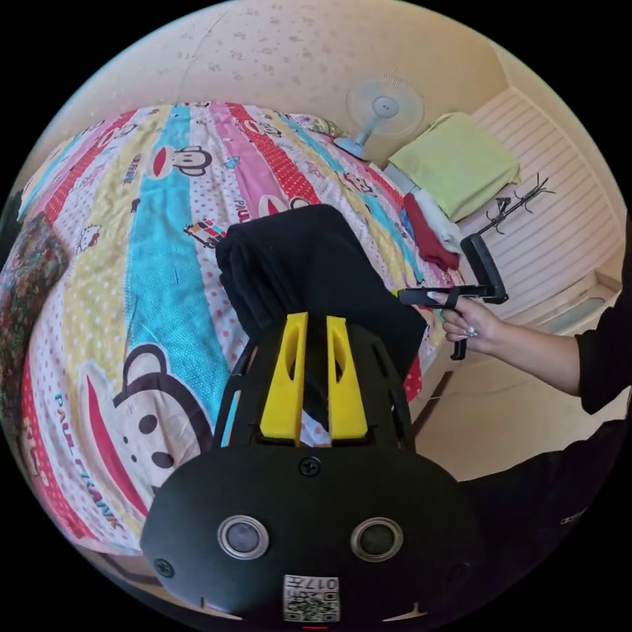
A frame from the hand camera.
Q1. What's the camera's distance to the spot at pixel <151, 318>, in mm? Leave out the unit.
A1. 177

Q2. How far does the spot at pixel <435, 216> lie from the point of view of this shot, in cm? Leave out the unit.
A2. 63.6

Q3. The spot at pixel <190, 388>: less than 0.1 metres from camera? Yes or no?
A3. No.

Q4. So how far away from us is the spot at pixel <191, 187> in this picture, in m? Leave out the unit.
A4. 0.276

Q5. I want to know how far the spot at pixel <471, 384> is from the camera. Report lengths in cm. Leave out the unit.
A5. 120.5

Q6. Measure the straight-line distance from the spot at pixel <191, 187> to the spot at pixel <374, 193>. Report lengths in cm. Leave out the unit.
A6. 73.9

